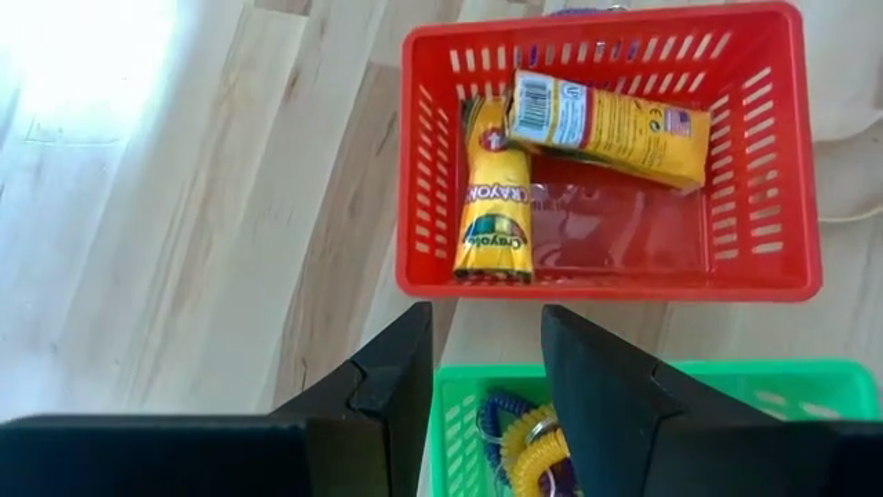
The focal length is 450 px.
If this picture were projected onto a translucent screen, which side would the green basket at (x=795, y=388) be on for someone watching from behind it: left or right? left
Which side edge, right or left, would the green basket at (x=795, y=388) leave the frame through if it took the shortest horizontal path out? right
